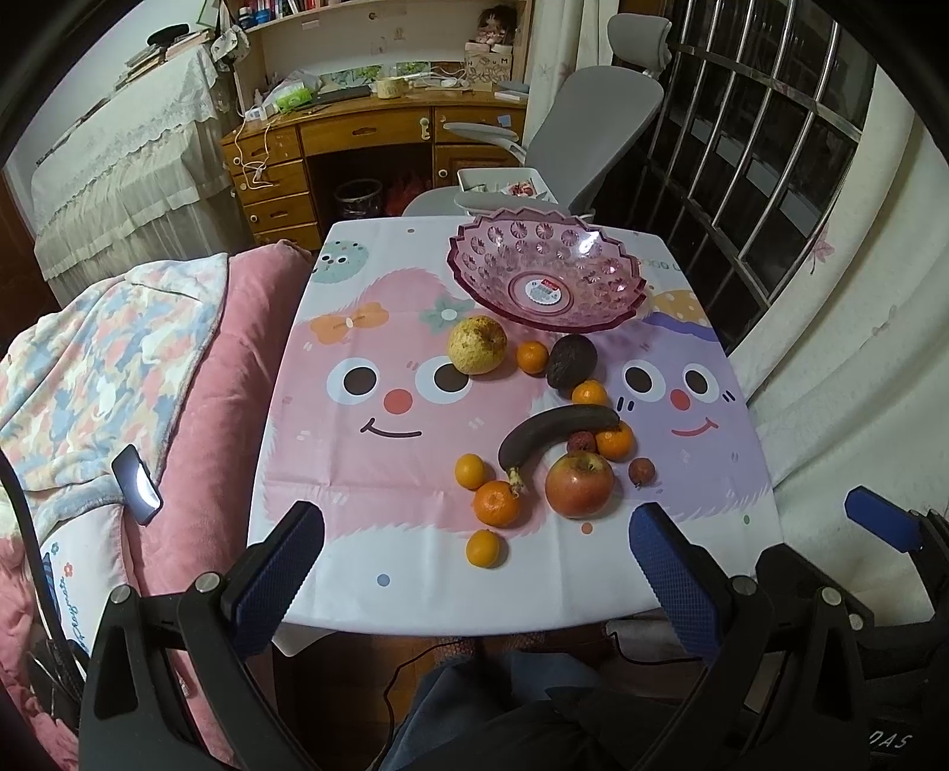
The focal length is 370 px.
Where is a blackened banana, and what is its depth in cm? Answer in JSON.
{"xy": [555, 430], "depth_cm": 37.9}
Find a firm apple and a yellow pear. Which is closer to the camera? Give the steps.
Firm apple: pixel (579, 484), depth: about 32.2 cm
Yellow pear: pixel (476, 346), depth: about 39.7 cm
Comparison: 32.2 < 39.7
Answer: firm apple
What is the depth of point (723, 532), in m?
0.346
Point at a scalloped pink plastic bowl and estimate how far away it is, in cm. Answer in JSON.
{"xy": [546, 283], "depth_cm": 52.7}
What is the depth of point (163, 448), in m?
0.483
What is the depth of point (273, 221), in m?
1.256
